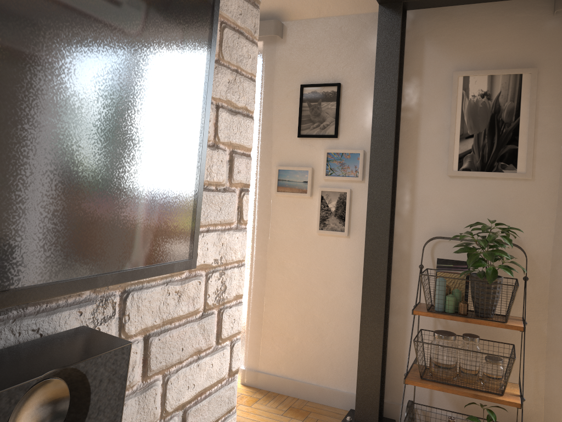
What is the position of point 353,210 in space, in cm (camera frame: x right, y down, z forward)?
(44, 12, 292)

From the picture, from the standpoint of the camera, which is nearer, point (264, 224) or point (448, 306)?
point (448, 306)

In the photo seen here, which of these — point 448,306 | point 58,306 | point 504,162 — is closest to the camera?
point 58,306

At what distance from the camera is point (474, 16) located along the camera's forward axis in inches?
105

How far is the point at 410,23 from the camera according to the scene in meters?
2.81

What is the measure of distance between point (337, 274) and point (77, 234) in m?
2.57

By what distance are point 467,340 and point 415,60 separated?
1.54 metres

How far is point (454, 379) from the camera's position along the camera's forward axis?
2.29 meters

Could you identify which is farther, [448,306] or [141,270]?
[448,306]

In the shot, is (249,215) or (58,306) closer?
(58,306)

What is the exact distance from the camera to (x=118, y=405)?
1.71 ft

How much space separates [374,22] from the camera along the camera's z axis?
2.90m

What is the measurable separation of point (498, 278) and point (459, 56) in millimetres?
1226

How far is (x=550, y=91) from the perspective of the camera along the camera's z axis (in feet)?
8.23

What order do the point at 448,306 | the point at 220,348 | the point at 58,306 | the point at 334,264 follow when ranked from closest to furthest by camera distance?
the point at 58,306
the point at 220,348
the point at 448,306
the point at 334,264

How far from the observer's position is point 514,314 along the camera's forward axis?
255 cm

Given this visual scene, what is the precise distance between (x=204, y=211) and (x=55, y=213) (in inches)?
14.2

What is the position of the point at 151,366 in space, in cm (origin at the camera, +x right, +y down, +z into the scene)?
(-19, 25, 70)

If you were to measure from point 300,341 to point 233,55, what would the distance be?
2484mm

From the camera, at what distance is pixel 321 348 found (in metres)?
2.98

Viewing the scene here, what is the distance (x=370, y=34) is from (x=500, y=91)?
2.68ft

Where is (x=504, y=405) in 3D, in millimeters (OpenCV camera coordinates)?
(1173, 1131, 2556)

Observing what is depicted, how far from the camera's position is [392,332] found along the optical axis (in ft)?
9.20
